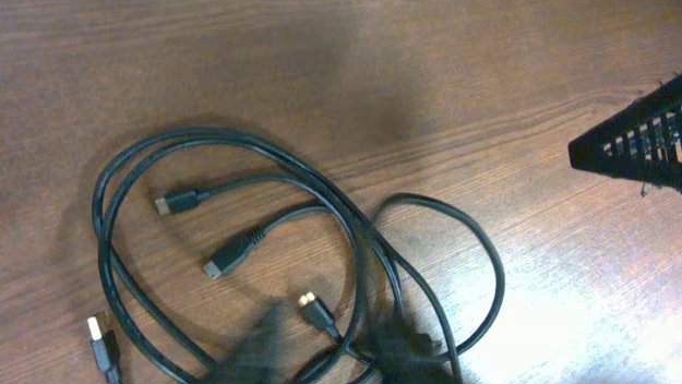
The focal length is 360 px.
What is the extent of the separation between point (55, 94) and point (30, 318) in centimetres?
14.1

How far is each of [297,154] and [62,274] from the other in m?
0.167

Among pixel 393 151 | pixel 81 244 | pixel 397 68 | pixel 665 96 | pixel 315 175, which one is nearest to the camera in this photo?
pixel 665 96

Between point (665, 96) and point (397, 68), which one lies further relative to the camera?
point (397, 68)

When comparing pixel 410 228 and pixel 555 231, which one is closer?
pixel 410 228

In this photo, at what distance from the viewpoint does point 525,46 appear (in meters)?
0.388

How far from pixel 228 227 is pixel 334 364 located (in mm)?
119

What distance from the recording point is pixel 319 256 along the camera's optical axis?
26.1 cm

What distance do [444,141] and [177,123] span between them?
0.730 feet

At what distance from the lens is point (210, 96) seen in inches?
10.41

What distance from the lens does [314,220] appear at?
267 millimetres

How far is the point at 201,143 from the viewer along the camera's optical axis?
25.2 centimetres

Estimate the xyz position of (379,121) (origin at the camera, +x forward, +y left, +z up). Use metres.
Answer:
(0.305, -0.033, 0.061)

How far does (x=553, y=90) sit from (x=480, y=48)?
99 mm

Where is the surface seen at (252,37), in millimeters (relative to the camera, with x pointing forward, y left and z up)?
(287, 72, 126)

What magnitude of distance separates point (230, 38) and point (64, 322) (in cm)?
22.5

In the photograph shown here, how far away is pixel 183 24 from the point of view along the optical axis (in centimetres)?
27.2

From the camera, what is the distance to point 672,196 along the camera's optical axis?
40.6 centimetres

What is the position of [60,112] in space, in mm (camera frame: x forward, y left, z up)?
(231, 184, 52)

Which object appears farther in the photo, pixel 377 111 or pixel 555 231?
pixel 555 231

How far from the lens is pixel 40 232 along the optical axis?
21.1 cm

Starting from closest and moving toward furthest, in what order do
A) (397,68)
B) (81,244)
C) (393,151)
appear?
(81,244)
(393,151)
(397,68)

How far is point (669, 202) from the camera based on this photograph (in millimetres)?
402
